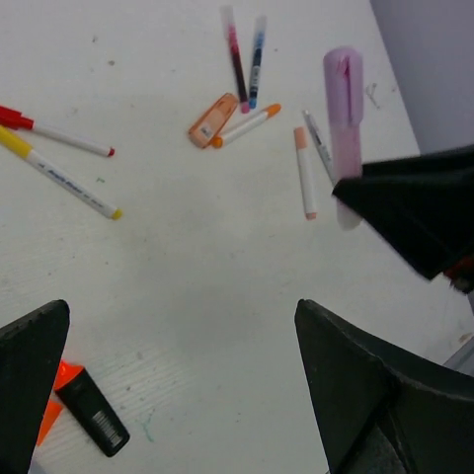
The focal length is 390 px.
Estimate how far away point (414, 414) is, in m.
0.069
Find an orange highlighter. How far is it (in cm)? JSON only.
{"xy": [77, 390], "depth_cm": 29.7}
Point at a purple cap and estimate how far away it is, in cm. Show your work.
Position in the image: (343, 61)
Opposite edges: (343, 47), (343, 124)
Apparent span = 124 - 47 = 77 px
True span ≈ 4.2 cm
Depth = focal length × true span / apparent span = 390 × 4.2 / 77 = 21.3 cm
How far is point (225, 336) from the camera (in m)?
0.395
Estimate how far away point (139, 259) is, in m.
0.361
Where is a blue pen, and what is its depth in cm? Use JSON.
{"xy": [262, 22], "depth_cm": 51.5}
